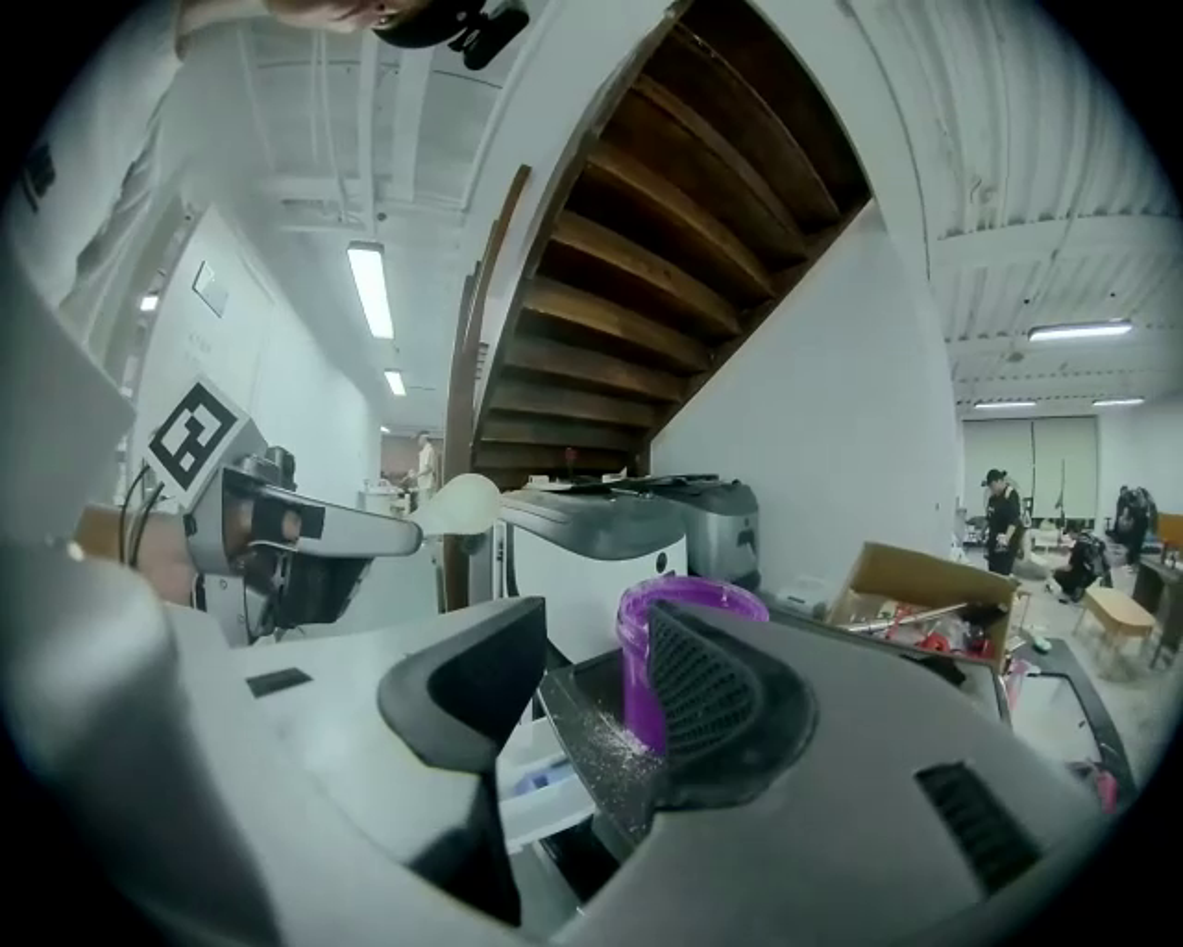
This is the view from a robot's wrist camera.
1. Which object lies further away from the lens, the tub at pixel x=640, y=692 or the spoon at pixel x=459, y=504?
The tub is the more distant one.
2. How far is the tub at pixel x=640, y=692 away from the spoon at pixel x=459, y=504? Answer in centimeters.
Around 26.9 centimeters, point to point.
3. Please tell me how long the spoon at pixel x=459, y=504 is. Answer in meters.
Roughly 0.063 meters.
